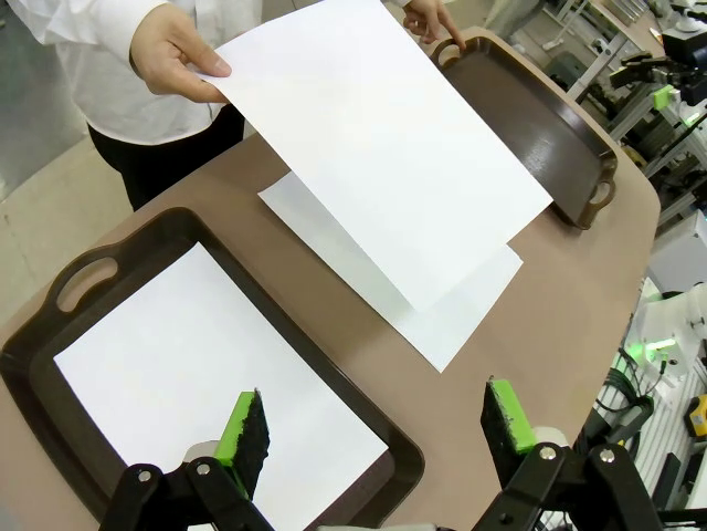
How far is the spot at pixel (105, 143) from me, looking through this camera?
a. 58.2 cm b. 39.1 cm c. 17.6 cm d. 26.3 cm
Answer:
a. 58.2 cm
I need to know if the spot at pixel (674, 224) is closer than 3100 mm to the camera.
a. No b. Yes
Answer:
b. Yes
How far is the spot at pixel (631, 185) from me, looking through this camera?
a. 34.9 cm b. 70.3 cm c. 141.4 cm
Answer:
b. 70.3 cm
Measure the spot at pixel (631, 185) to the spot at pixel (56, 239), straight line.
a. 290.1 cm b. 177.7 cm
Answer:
b. 177.7 cm
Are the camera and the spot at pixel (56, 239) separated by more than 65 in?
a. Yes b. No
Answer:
b. No
